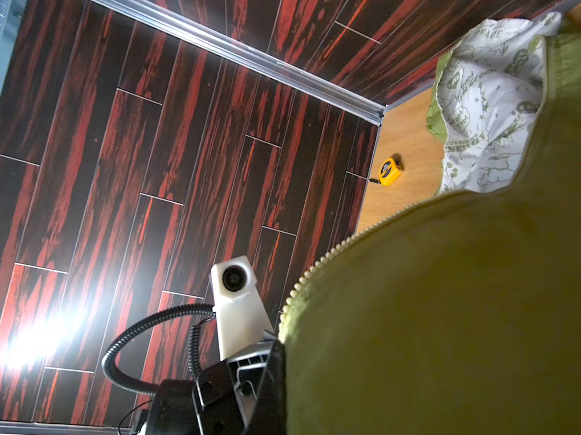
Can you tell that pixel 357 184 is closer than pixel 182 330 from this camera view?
No

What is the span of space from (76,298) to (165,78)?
0.58m

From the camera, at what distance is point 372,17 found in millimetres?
465

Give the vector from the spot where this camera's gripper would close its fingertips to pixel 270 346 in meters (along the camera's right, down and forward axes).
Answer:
(-0.008, 0.023, 0.051)

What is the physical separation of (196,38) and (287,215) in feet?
1.70

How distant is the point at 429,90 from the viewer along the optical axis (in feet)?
1.87

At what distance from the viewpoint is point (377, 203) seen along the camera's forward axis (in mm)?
659

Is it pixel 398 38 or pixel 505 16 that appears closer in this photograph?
pixel 505 16

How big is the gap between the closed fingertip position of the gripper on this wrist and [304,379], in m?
0.02

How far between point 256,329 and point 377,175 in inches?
23.00

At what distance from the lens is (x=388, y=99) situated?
2.395ft

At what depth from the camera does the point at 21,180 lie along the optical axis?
1.852ft

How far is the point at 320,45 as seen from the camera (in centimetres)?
57.5

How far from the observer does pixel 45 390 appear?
0.60 meters

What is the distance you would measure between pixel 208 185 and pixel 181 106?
0.21 metres

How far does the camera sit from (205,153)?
0.67 m

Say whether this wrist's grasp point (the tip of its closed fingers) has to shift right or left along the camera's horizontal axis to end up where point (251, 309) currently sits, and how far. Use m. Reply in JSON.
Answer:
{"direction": "left", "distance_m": 0.031}

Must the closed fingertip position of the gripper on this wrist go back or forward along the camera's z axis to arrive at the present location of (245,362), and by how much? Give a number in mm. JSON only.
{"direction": "forward", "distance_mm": 66}

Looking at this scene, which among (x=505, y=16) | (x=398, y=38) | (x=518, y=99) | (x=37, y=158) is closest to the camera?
(x=518, y=99)

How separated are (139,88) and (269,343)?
722 millimetres

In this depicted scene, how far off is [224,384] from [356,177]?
724 millimetres

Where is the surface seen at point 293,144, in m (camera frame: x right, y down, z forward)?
(0.008, -0.208, 0.741)

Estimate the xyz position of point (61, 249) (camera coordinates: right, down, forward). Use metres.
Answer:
(-0.573, 0.074, 0.592)

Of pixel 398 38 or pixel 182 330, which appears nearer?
pixel 398 38

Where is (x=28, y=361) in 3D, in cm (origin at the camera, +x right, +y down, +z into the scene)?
(-64.6, 33.1, 58.5)

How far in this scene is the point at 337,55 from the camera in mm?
594

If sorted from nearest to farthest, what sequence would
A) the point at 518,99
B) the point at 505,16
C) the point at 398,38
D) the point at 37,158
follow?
the point at 518,99, the point at 505,16, the point at 398,38, the point at 37,158
